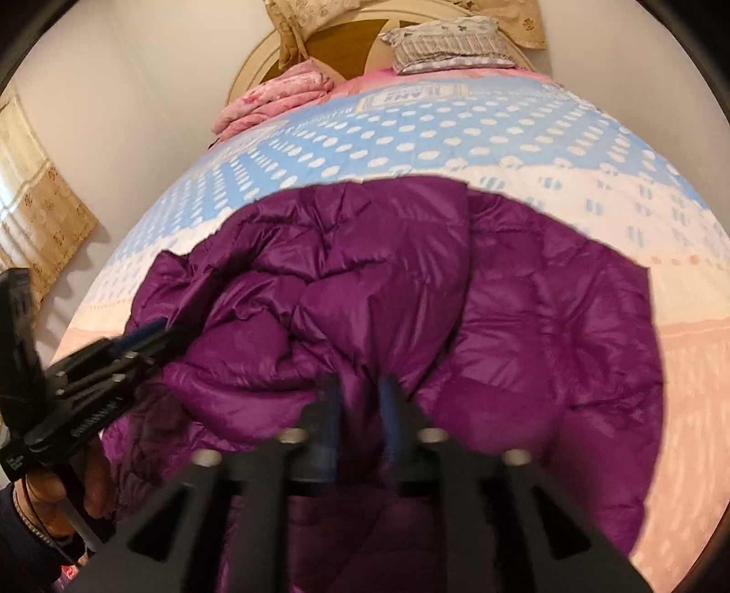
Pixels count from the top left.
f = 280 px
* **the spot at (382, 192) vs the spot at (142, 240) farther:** the spot at (142, 240)
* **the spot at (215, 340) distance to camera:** 0.171 metres
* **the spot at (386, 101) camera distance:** 0.577 metres
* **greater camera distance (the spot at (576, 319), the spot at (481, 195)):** the spot at (481, 195)
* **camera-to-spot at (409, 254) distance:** 0.164 metres
